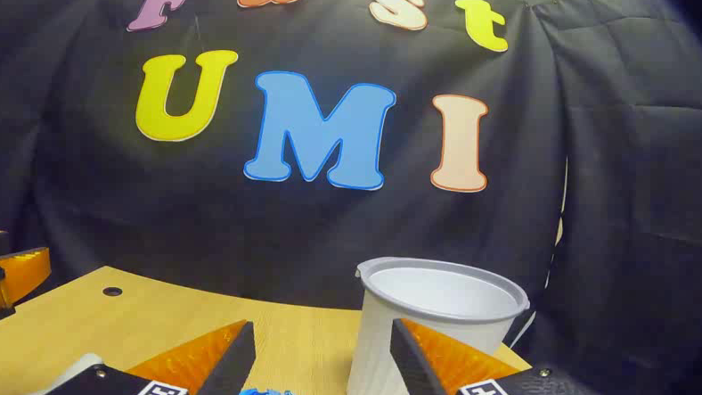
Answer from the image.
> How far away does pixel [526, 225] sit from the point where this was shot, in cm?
79.3 centimetres
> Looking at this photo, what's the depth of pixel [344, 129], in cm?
74.5 centimetres
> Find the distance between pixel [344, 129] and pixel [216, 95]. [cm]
36.8 centimetres
